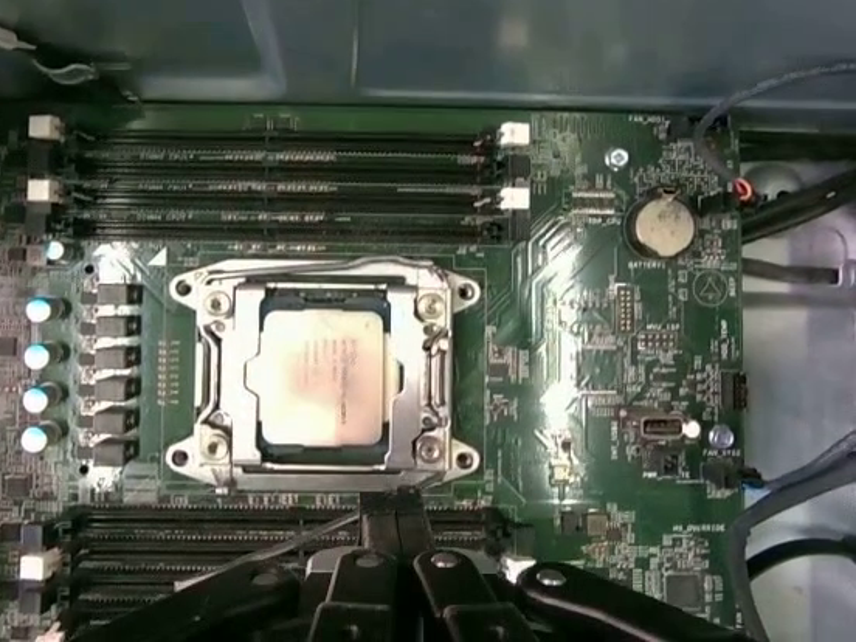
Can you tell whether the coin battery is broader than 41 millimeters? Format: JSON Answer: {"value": false}
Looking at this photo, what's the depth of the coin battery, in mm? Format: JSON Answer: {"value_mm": 204}
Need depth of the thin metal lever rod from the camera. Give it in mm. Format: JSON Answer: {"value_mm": 195}
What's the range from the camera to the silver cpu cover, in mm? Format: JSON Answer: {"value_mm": 199}
